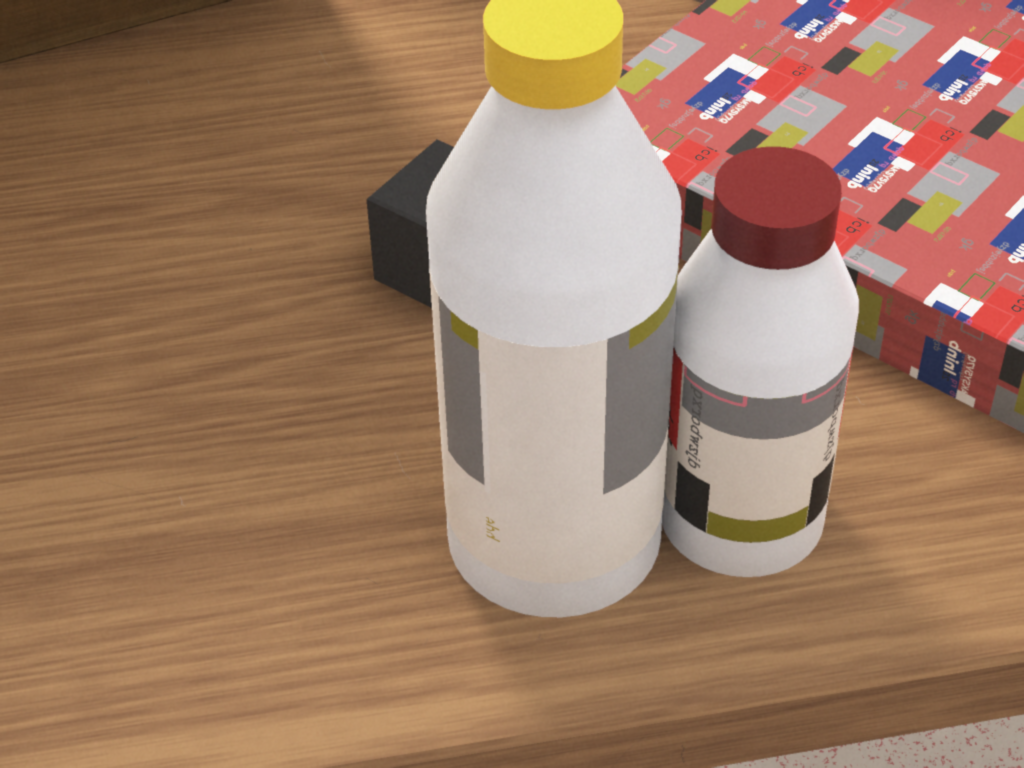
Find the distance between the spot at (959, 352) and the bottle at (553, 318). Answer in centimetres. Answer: 17.1 cm
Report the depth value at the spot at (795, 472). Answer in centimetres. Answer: 48.1 cm
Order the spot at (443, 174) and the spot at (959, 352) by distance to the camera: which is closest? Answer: The spot at (443, 174)
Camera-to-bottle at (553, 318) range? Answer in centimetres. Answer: 42.0 cm
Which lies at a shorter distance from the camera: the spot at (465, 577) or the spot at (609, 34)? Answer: The spot at (609, 34)
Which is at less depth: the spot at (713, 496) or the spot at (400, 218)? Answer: The spot at (713, 496)
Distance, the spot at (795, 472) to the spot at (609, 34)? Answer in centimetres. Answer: 14.1 cm
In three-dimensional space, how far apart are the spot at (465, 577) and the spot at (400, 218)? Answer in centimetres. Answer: 11.9 cm
